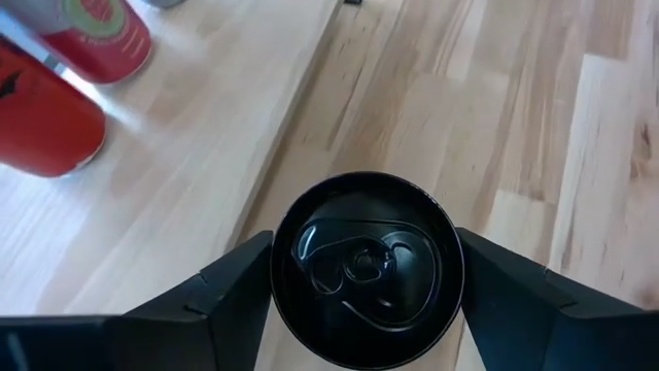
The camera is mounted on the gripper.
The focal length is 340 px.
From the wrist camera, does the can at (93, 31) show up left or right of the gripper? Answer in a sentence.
With respect to the fingers, the can at (93, 31) is located on the left.

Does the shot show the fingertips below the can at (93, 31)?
Yes.

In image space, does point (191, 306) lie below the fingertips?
Yes.

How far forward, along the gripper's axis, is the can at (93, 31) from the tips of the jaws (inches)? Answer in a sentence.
Along the tool axis, the can at (93, 31) sits beyond the tool tip by 5.6 inches.

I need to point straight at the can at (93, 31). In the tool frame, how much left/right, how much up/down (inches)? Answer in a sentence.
The gripper should go 6.6 inches to the left and 3.1 inches up.

